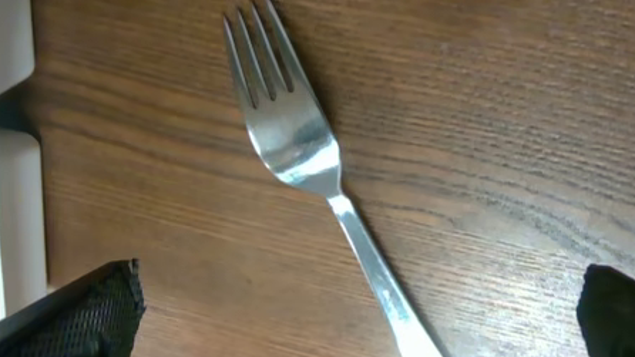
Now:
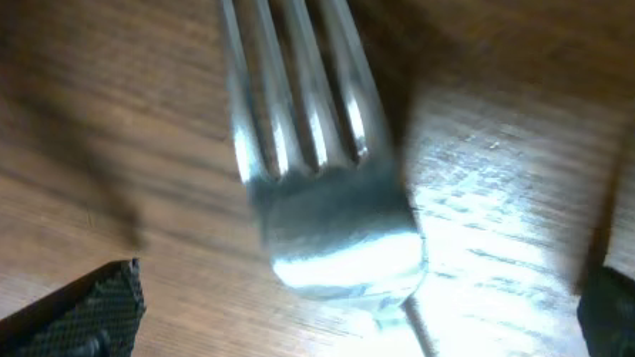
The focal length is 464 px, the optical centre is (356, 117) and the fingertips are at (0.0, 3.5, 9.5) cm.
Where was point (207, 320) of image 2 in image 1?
[240, 235]
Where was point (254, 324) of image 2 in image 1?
[267, 232]
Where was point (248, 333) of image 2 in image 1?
[265, 239]
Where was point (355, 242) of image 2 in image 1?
[303, 150]
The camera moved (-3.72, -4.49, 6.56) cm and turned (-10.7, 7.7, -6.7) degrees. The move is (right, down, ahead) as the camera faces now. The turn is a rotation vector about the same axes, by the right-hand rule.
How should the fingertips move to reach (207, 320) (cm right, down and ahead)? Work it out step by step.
Same point in image 1: (240, 235)
Lens distortion: small
Corrected for the turn = (240, 235) rotated by (10.7, -7.7, 6.7) degrees = (167, 131)
Shift in y = 131 − 320 = -189 px
Pixels from centre = 131 − 117 = 14 px
Depth = (focal length × move down − pixels from centre × move ahead) / shift = (464 × (-4.49) − 14 × 6.56) / (-189) = (-2083.36 − 91.84) / (-189) = -2175.2 / (-189) = 11.5 cm
Right of the camera = (x − centre x) × depth / focal length = (207 − 356) × 11.5 / 464 = -3.7 cm
Down from the camera = (y − centre y) × depth / focal length = (320 − 117) × 11.5 / 464 = 5.0 cm
From the fingertips = (right, down, depth) − fingertips = (-3.7, 5.0, 11.5) − (0.0, 3.5, 9.5) = (-3.7, 1.5, 2.0) cm
Would the fingertips close on that exact spot? no
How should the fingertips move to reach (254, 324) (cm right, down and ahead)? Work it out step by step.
Same point in image 1: (267, 232)
Lens distortion: small
Corrected for the turn = (267, 232) rotated by (10.7, -7.7, 6.7) degrees = (195, 131)
Shift in y = 131 − 324 = -193 px
Pixels from centre = 131 − 117 = 14 px
Depth = (focal length × move down − pixels from centre × move ahead) / shift = (464 × (-4.49) − 14 × 6.56) / (-193) = (-2083.36 − 91.84) / (-193) = -2175.2 / (-193) = 11.3 cm
Right of the camera = (x − centre x) × depth / focal length = (254 − 356) × 11.3 / 464 = -2.5 cm
Down from the camera = (y − centre y) × depth / focal length = (324 − 117) × 11.3 / 464 = 5.0 cm
From the fingertips = (right, down, depth) − fingertips = (-2.5, 5.0, 11.3) − (0.0, 3.5, 9.5) = (-2.5, 1.5, 1.8) cm
Would the fingertips close on that exact spot? no
